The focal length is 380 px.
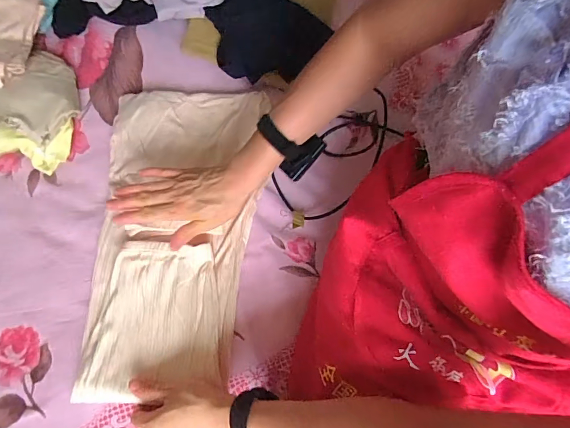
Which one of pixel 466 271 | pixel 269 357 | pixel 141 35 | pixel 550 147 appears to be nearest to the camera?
pixel 550 147

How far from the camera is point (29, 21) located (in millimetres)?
663

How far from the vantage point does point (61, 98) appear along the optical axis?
62.8 cm

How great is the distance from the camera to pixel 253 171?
0.496 metres

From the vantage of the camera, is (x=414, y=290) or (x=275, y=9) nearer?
(x=414, y=290)

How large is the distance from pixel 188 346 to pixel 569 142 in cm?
46.6

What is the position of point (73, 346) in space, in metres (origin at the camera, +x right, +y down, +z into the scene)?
(-0.293, 0.184, 0.528)

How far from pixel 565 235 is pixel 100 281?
1.775 ft

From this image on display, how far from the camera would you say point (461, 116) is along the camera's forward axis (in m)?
0.263

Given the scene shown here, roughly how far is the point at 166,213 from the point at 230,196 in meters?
0.088

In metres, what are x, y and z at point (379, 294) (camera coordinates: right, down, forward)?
(0.102, 0.088, 0.414)

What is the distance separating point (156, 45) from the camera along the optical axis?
0.726 m

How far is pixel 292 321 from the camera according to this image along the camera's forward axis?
0.540 m

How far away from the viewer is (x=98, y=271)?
549mm

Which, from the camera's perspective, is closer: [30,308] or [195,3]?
[30,308]

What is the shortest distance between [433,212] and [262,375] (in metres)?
0.347

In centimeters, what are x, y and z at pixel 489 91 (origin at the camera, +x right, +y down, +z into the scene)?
(12.6, -7.5, 23.5)

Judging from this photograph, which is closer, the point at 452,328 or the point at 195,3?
the point at 452,328

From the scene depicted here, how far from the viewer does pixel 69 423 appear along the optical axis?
492 millimetres

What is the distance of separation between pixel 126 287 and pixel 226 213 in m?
0.183

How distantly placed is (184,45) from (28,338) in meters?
0.521

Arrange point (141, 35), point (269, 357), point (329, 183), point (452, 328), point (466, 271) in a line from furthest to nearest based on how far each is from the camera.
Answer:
point (141, 35) > point (329, 183) > point (269, 357) > point (452, 328) > point (466, 271)

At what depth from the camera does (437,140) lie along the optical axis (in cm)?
34.7
